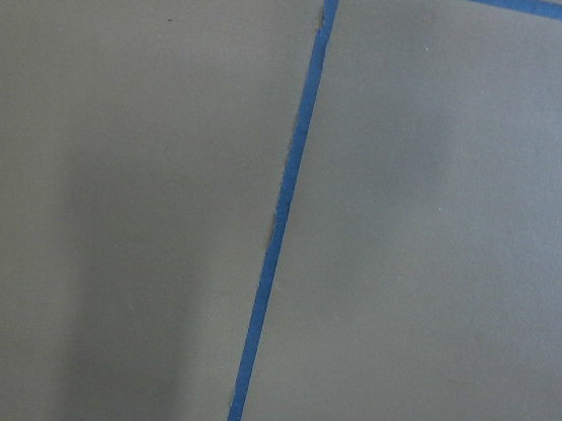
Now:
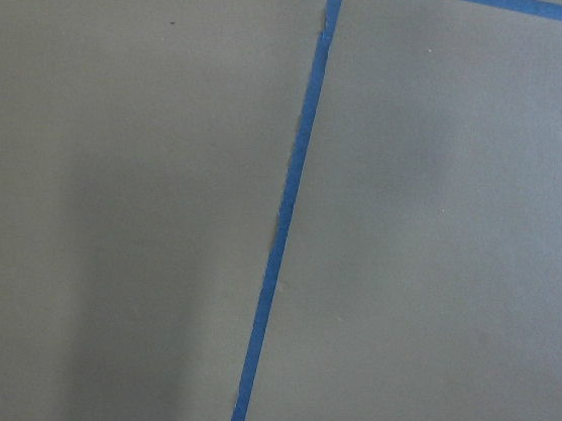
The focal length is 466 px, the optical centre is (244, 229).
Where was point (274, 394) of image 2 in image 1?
[271, 392]
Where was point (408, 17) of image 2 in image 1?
[405, 15]
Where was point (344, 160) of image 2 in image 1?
[341, 158]
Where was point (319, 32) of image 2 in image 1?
[316, 30]
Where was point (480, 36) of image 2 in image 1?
[478, 35]
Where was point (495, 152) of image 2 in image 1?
[492, 151]
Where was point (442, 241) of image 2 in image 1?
[439, 240]
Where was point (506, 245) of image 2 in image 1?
[502, 244]
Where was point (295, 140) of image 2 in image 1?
[292, 138]
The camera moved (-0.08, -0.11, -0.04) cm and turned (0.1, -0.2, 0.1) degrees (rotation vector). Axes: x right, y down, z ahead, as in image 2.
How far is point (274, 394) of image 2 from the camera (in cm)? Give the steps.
Match in image 1: (271, 392)
Lens distortion: small
Corrected for the turn = (271, 392) rotated by (-0.1, 0.2, -0.1) degrees = (273, 393)
Shift in x = 273 - 274 = -1 px, too small to triangulate
Depth by eye: about 34.9 cm
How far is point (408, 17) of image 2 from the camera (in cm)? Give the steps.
Match in image 1: (405, 15)
Lens distortion: small
Corrected for the turn = (405, 15) rotated by (-0.1, 0.2, -0.1) degrees = (406, 15)
Shift in x = 406 - 408 = -2 px, too small to triangulate
Depth by eye: about 32.4 cm
